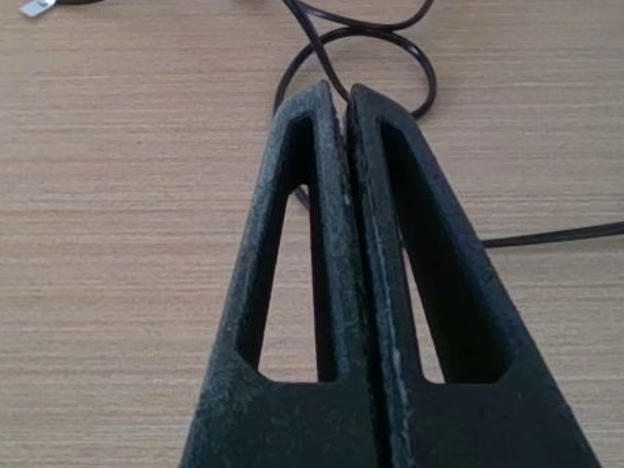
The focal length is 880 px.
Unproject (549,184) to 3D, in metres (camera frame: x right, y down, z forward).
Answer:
(0.096, -0.021, 0.357)

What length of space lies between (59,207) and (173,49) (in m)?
0.100

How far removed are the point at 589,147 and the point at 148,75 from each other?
19.3 centimetres

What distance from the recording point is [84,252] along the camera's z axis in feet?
1.081

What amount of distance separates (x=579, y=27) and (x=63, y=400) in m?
0.285

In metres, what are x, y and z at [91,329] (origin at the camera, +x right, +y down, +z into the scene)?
(-0.078, 0.033, 0.310)

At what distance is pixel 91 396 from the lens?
29.5cm

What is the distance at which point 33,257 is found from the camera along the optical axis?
1.074 feet

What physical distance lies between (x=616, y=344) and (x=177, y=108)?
7.81 inches

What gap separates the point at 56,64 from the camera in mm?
391

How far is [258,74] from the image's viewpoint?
0.389 m

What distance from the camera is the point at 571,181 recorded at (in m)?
0.358

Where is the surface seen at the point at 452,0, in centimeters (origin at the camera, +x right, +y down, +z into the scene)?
(6.9, -11.5, 42.2)

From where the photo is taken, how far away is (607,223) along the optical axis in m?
0.345

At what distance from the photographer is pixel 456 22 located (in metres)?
0.413

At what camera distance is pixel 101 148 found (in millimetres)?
361
